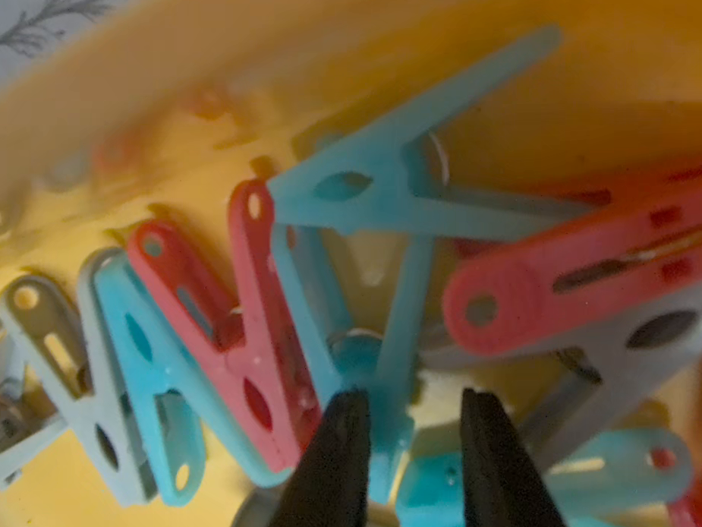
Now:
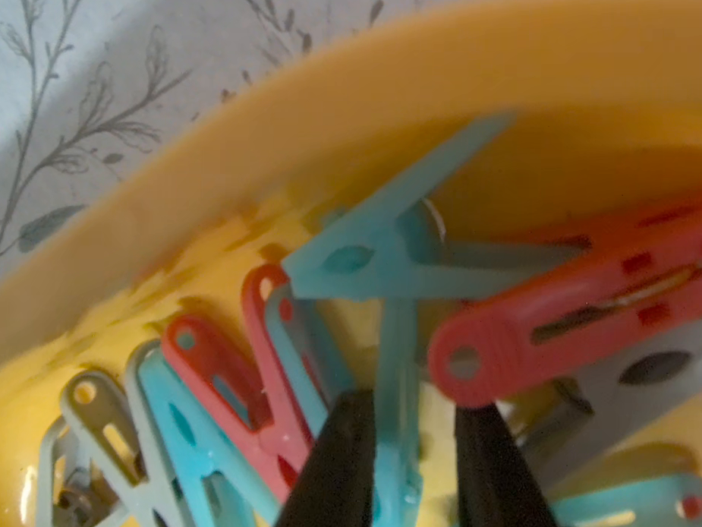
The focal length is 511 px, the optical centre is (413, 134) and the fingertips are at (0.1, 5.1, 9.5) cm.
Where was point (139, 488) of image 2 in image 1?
[81, 402]
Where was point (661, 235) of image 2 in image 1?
[690, 190]
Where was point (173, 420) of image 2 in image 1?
[128, 332]
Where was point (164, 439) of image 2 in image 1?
[116, 352]
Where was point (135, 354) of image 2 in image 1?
[90, 260]
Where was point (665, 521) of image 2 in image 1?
[634, 470]
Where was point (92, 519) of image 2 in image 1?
[22, 431]
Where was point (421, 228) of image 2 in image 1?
[424, 166]
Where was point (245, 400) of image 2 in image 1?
[212, 318]
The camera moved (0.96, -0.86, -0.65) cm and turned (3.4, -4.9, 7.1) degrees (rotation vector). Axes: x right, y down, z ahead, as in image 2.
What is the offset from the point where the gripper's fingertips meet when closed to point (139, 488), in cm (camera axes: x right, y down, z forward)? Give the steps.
Match in image 1: (81, 402)
Lens distortion: small
With the camera's turn undone = (81, 402) rotated by (-3.4, 4.9, -7.1) degrees = (166, 464)
Disparity in x = 166 - 139 = 27 px
Pixels from centre = 166 - 413 = -247 px
Depth = (focal length * move right - pixels from centre * move ahead) / disparity = (511 * 0.96 - (-247) * (-0.65)) / 27 = (490.56 - 160.55) / 27 = 330.01 / 27 = 12.2 cm
Right of the camera ~ -6.6 cm
Down from the camera ~ 7.9 cm
From the fingertips = (right, down, depth) - fingertips = (-6.6, 7.9, 12.2) - (0.1, 5.1, 9.5) = (-6.7, 2.8, 2.7) cm
Is that point where the fingertips would close? no
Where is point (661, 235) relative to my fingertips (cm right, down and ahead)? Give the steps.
Match in image 1: (690, 190)
Lens distortion: small
With the camera's turn undone = (690, 190) rotated by (-3.4, 4.9, -7.1) degrees = (759, 185)
Disparity in x = 759 - 661 = 98 px
Pixels from centre = 759 - 413 = 346 px
Depth = (focal length * move right - pixels from centre * move ahead) / disparity = (511 * 0.96 - 346 * (-0.65)) / 98 = (490.56 - (-224.9)) / 98 = 715.46 / 98 = 7.3 cm
Right of the camera = (x - centre x) * depth / focal length = (661 - 413) * 7.3 / 511 = 3.5 cm
Down from the camera = (y - centre y) * depth / focal length = (235 - 134) * 7.3 / 511 = 1.4 cm
From the fingertips = (right, down, depth) - fingertips = (3.5, 1.4, 7.3) - (0.1, 5.1, 9.5) = (3.4, -3.7, -2.2) cm
Is that point where the fingertips would close? no
